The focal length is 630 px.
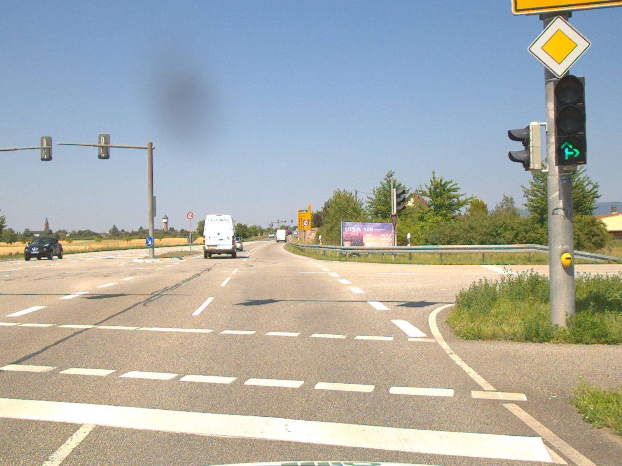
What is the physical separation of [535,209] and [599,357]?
35.4m

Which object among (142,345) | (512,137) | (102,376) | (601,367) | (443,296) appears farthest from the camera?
(443,296)

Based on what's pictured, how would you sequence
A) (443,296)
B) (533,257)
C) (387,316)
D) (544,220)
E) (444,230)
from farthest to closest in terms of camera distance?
(444,230) → (544,220) → (533,257) → (443,296) → (387,316)

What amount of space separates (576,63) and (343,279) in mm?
11239

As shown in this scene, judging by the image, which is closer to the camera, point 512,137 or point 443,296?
point 512,137

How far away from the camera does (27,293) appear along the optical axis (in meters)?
15.6

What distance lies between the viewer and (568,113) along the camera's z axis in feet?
27.8

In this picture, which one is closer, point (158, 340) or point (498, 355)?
point (498, 355)

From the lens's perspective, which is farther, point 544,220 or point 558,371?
point 544,220

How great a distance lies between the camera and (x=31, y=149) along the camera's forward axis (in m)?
36.2

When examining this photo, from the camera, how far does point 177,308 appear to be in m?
12.3

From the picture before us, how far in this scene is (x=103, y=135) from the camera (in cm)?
3541

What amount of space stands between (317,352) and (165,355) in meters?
1.86

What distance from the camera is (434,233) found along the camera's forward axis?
1789 inches

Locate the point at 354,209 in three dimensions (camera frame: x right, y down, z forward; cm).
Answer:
(516, -262, 7463)

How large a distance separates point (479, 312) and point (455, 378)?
158 inches

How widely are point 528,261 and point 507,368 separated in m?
20.1

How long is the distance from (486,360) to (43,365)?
506 centimetres

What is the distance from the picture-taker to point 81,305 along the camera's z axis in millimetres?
12896

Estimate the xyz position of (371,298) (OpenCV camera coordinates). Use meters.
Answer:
(1.32, 1.37, 13.73)

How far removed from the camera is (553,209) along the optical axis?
41.1 m

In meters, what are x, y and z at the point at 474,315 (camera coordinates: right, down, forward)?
(2.57, 1.24, 9.93)

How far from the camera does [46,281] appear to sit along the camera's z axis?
20.2m
